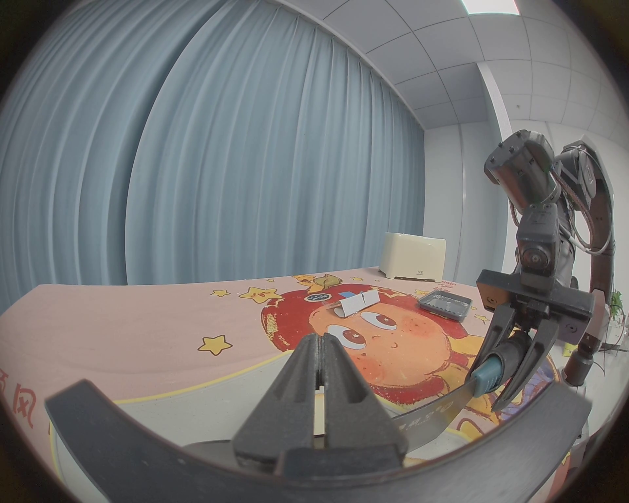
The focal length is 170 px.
**Quick check: how far is the point at x=317, y=227 from the point at x=411, y=280 (cm)? No need to be exact.**
72cm

**Could you estimate how far the point at x=411, y=280 is from the camera (cm)? No need to be exact.**
56cm

**Is the point at x=401, y=191 less than 70cm out from the lens? (Y/N)**
N

**Is the point at x=317, y=227 out past 60cm from the camera? (Y/N)**
Y

**What is the depth value of the point at x=157, y=254 (cm)? No need to be exact.**
59cm

